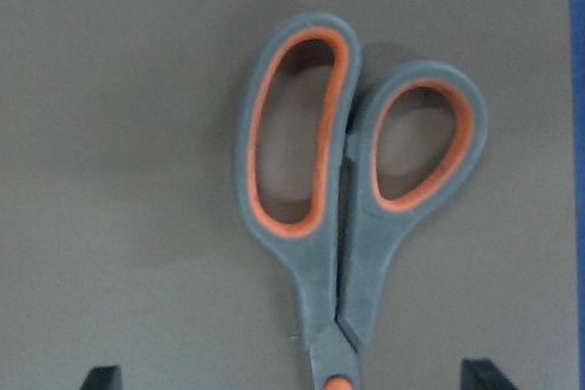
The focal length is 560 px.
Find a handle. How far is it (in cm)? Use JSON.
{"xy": [304, 244], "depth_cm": 17.3}
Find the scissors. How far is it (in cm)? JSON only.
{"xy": [337, 291], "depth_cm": 18.0}
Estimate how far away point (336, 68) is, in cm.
17.1
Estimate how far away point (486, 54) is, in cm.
18.2
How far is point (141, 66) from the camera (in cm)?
17.3
